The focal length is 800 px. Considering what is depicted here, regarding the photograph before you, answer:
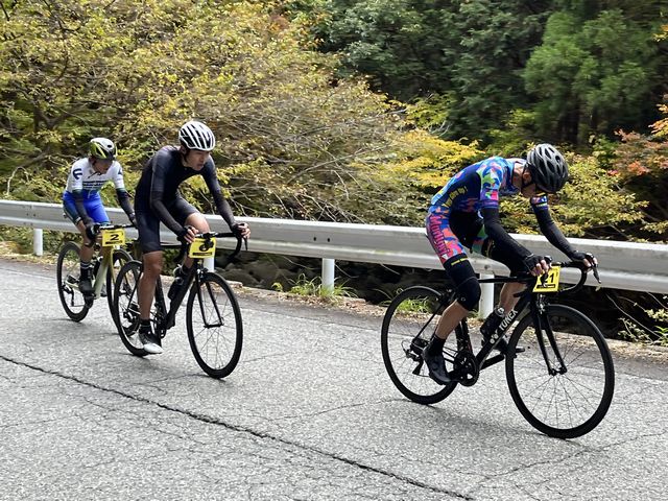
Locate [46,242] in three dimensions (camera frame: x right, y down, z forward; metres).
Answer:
(-5.77, -0.16, 16.06)

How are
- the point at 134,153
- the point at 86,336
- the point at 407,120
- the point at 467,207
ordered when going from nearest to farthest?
1. the point at 467,207
2. the point at 86,336
3. the point at 134,153
4. the point at 407,120

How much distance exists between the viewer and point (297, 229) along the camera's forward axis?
10133 millimetres

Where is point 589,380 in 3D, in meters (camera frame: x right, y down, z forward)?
(1.54, 0.79, 4.84)

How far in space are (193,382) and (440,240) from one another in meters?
2.15

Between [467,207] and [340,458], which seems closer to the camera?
[340,458]

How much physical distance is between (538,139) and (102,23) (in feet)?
34.9

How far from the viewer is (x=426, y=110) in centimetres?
2264

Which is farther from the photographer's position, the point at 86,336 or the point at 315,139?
the point at 315,139

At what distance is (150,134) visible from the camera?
57.4 feet

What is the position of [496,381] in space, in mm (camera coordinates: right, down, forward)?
(1253, 1011, 6176)

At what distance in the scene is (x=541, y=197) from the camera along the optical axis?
527 cm

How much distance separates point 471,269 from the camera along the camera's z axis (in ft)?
17.5

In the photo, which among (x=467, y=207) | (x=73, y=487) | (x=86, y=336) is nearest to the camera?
(x=73, y=487)

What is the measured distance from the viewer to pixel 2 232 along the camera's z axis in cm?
1708

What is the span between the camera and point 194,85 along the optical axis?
17.5 metres

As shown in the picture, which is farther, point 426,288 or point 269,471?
point 426,288

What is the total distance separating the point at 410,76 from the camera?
2498cm

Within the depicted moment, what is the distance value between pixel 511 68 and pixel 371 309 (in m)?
15.0

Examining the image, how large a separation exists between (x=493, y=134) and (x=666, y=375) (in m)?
15.0

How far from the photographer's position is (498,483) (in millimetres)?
4051

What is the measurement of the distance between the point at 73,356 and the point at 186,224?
1.47 meters

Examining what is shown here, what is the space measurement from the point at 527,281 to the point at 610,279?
8.56 ft
